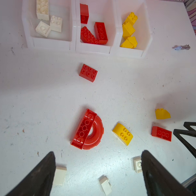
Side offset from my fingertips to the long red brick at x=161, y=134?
right 214 mm
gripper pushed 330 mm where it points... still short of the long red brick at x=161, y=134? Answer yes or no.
no
